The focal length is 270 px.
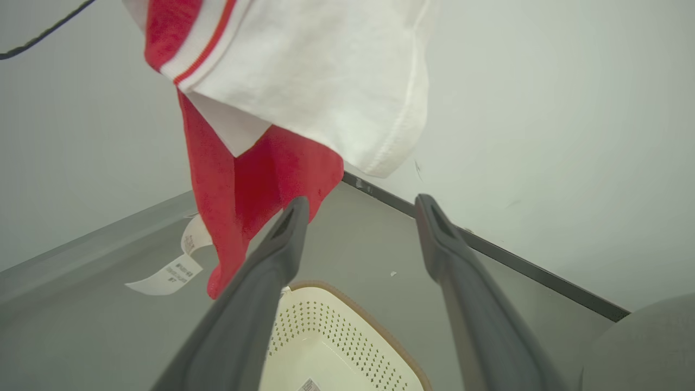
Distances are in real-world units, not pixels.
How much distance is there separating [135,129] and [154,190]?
15.2cm

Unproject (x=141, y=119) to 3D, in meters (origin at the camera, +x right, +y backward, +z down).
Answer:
(-0.437, -0.560, -0.158)

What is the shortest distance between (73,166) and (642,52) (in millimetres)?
960

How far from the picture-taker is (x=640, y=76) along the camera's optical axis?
1.148ft

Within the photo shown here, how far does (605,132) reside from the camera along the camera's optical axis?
15.82 inches

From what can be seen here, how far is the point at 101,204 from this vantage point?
0.564 meters

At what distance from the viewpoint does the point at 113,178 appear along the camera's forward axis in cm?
56.4

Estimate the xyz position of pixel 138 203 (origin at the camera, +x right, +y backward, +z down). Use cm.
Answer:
(-49.4, -62.2, 2.5)

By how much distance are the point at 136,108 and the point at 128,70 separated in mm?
75

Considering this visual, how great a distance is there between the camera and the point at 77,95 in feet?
1.530

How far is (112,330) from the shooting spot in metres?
0.427

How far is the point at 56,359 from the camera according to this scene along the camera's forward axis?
0.383 meters

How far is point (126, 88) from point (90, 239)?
0.330 metres

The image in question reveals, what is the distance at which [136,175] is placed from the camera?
1.957 ft

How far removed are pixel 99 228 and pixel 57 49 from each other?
14.18 inches

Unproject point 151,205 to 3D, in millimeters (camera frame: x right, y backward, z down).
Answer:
(-479, -645, 29)

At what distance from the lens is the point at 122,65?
496 millimetres
